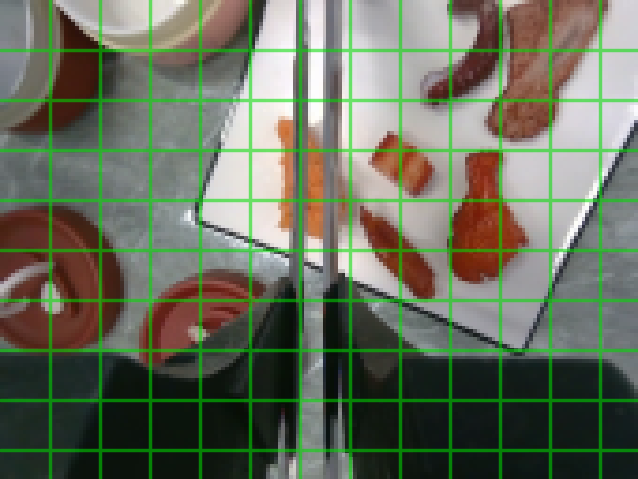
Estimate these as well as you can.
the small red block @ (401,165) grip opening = 2.2 centimetres
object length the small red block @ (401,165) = 3.3 centimetres
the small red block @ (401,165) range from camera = 21.7 centimetres
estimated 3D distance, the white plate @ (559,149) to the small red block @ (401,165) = 8.7 centimetres
